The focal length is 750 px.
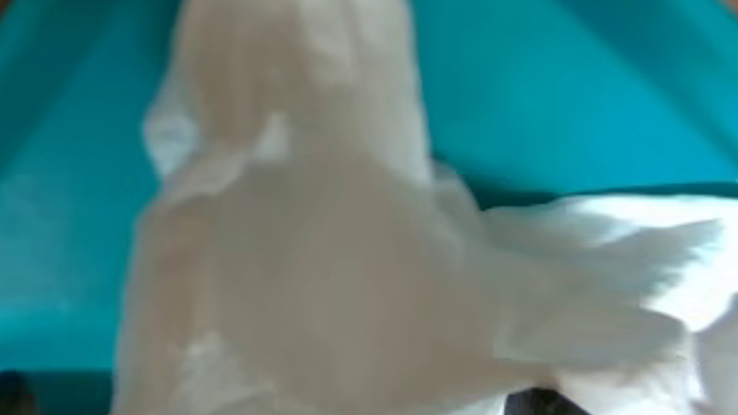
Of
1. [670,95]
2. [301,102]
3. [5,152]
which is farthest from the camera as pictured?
[670,95]

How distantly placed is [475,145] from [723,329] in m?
0.073

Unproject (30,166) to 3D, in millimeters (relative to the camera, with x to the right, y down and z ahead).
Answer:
(-61, -7, 127)

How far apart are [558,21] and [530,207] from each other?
0.038 meters

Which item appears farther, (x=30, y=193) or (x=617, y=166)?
(x=617, y=166)

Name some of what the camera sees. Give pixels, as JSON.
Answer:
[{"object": "crumpled white napkin", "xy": [296, 262]}]

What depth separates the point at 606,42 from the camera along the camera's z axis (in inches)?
5.35

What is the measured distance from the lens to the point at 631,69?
140 millimetres

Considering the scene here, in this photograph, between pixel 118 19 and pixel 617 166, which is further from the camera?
pixel 617 166

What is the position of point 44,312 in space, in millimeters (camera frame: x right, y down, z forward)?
(-65, 21, 144)

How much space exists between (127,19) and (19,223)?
45mm

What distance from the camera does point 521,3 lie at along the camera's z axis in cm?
12.9

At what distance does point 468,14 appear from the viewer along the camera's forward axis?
128mm

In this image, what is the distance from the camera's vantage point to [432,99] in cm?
13.5

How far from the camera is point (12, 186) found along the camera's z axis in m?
0.129

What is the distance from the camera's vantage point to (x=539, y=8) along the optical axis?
0.130 m

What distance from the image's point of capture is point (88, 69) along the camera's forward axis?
0.120 metres
